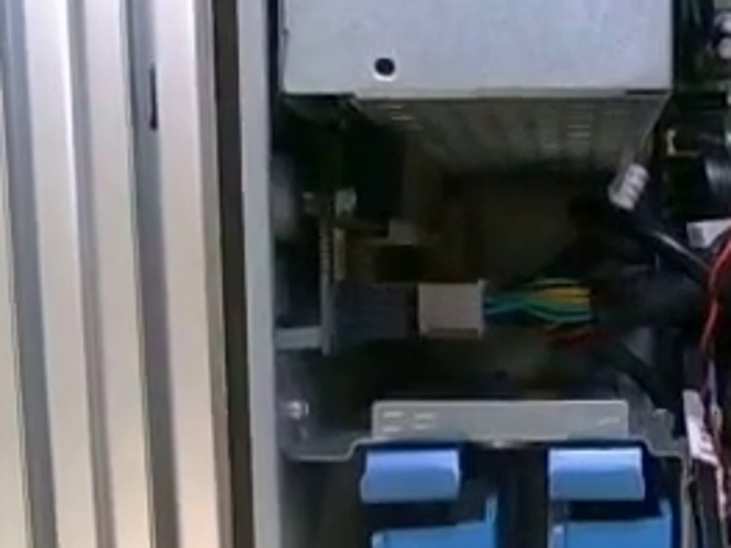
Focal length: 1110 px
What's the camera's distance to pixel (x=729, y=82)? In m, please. Around 0.308 metres
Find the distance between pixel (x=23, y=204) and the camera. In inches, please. Around 14.0 inches
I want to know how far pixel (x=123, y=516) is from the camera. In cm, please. Around 34.9 centimetres
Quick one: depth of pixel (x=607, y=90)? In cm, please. Around 17.4 centimetres
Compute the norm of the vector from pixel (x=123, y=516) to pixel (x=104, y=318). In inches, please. Around 2.4 inches
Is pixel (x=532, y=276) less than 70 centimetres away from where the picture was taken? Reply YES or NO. YES
